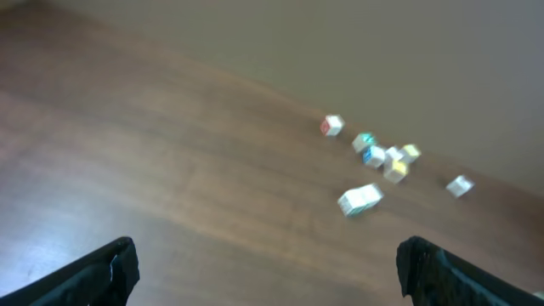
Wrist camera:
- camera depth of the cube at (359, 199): 0.439 m
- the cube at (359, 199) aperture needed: 0.036 m
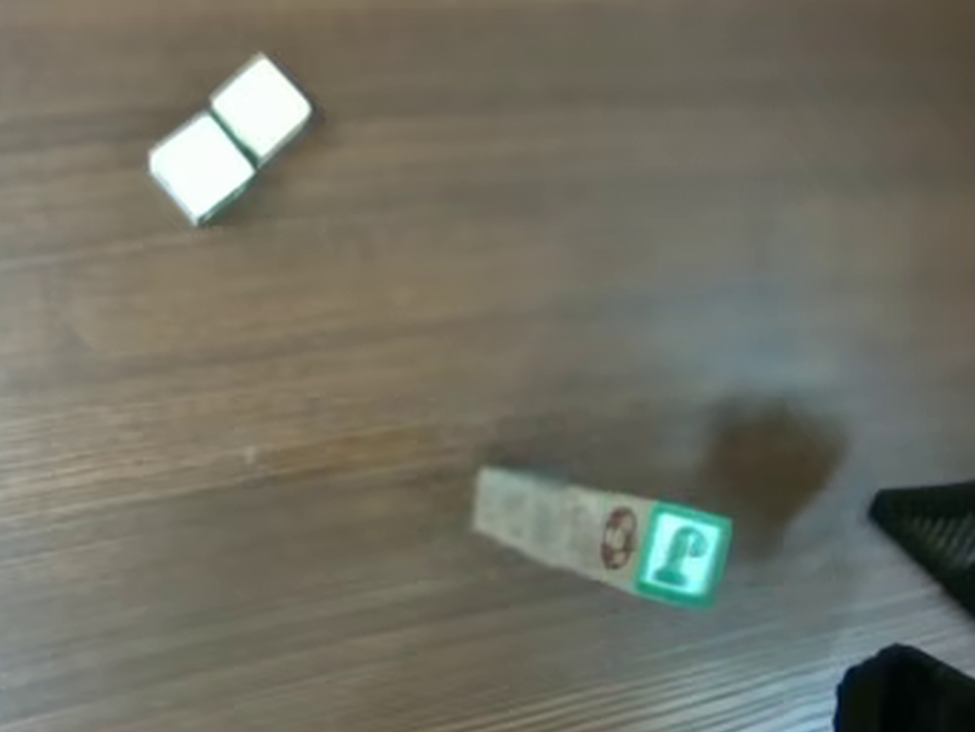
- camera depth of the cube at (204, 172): 0.375 m
